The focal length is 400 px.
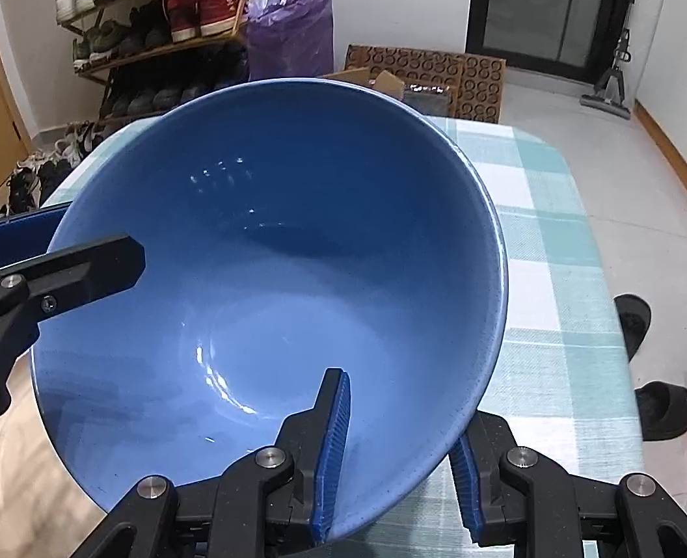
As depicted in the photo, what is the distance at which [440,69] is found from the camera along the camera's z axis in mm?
1072

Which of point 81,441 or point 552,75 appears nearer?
point 81,441

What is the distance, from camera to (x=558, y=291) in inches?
11.79

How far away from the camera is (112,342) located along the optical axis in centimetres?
15.1

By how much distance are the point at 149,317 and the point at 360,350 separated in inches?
3.87

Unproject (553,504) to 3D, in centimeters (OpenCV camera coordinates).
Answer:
(3.7, 4.1, 5.7)

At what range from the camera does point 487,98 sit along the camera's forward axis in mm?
1089

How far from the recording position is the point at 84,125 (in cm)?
136.8

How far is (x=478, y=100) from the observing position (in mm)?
1097

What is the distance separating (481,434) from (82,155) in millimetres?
1795

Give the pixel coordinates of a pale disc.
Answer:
(11, 498)

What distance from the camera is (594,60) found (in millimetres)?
1428

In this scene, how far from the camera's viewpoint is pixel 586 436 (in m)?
0.22

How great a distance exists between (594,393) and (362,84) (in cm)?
101.2

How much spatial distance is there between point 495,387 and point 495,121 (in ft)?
3.63

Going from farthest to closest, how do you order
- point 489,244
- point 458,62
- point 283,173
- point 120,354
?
point 458,62, point 283,173, point 120,354, point 489,244

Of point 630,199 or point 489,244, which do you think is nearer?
point 489,244

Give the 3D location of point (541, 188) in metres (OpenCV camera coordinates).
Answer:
(0.214, -0.101, 0.391)
